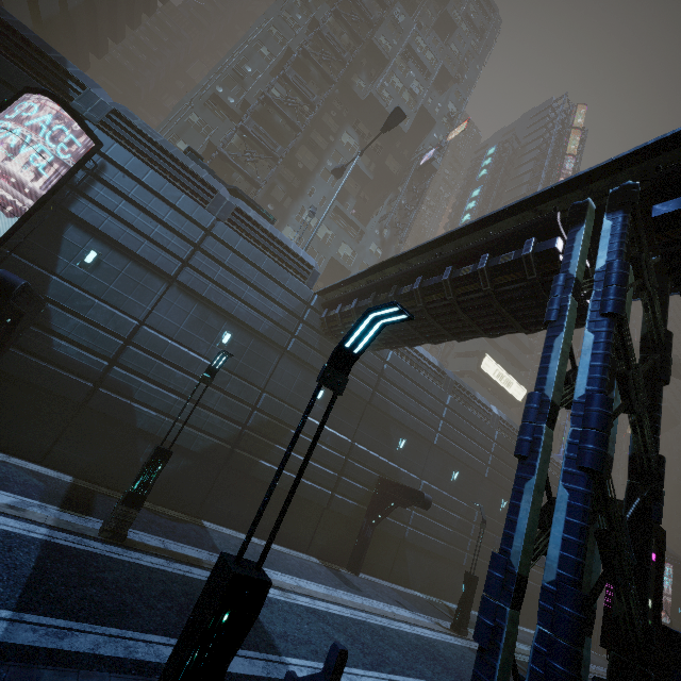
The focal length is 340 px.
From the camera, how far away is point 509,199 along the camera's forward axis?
189ft

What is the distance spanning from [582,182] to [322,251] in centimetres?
2947

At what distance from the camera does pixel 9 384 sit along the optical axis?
11.8 metres

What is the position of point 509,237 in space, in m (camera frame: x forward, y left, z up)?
(9.69, -4.80, 2.92)

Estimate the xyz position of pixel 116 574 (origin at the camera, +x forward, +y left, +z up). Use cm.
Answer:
(750, 494, -515)

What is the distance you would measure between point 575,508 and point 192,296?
15.1 metres

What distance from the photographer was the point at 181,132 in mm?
29375

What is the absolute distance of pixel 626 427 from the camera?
70.7 m

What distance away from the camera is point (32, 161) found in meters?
12.6

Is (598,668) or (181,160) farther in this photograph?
(598,668)

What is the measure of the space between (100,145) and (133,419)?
1087 cm

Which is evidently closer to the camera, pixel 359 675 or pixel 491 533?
pixel 359 675

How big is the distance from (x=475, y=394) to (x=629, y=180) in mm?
20363

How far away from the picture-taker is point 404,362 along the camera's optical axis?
70.9 feet

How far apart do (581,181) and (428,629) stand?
17.1 metres

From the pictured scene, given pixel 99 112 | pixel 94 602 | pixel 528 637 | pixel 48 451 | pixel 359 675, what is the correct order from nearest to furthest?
pixel 94 602
pixel 359 675
pixel 48 451
pixel 99 112
pixel 528 637

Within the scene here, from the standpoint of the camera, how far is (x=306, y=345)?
715 inches

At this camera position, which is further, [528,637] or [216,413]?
[528,637]

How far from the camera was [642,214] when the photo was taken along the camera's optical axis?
27.2ft

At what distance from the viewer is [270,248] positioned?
17719 millimetres

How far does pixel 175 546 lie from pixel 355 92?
149 feet

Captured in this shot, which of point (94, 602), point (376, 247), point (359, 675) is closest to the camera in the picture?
point (94, 602)

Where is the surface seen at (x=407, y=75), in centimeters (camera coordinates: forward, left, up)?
(4178, -816, 3258)
